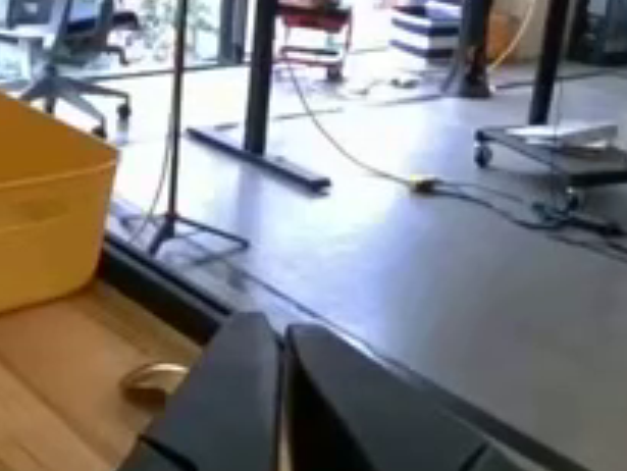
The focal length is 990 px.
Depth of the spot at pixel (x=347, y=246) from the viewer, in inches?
Roughly 114.3 in from the viewpoint.
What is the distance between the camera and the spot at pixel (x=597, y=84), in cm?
451.9 cm or so.
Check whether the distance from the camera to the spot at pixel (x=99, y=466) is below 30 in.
Yes
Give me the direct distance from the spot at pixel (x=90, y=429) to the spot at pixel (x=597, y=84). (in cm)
They're about 436.3 cm apart.
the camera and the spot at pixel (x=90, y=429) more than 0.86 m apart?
No
